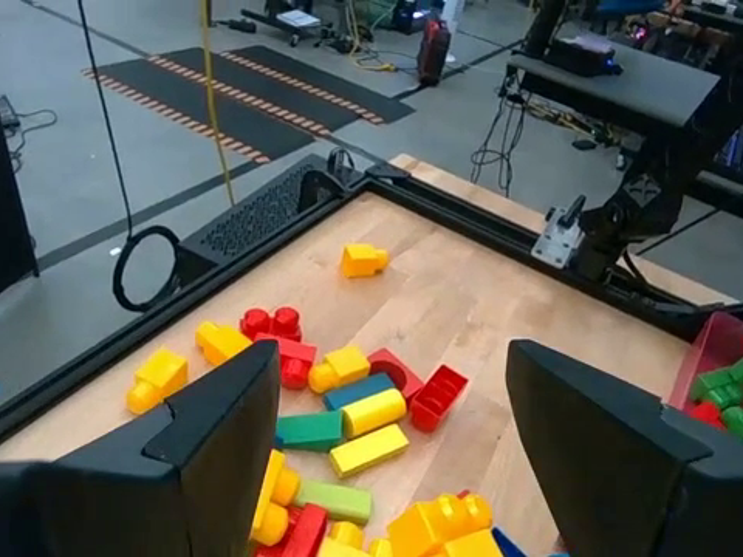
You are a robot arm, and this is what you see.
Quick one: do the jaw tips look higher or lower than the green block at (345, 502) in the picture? higher
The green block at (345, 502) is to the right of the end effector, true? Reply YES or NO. NO
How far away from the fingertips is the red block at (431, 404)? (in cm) 39.6 cm
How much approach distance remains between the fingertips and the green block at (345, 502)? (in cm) 22.6 cm
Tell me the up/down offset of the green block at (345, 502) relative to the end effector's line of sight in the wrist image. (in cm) down by 25.1 cm
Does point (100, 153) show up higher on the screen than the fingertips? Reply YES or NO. YES
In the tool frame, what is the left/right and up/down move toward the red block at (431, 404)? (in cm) right by 6.9 cm / down by 22.1 cm
